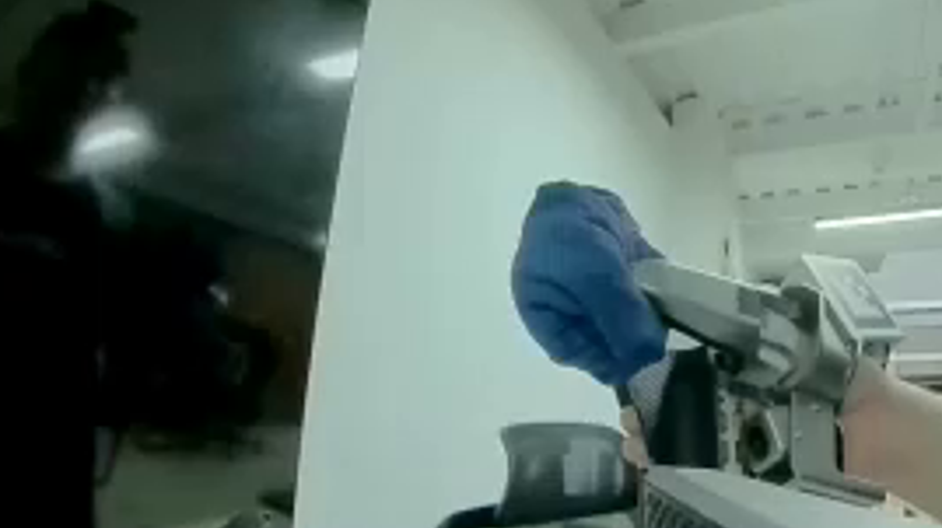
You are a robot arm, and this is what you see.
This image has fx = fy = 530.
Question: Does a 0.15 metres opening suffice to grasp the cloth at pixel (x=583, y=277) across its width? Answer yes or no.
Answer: yes

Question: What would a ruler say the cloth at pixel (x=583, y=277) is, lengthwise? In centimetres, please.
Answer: It's about 10.9 centimetres long.

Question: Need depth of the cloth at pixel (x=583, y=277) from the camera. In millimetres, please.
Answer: 266 millimetres.

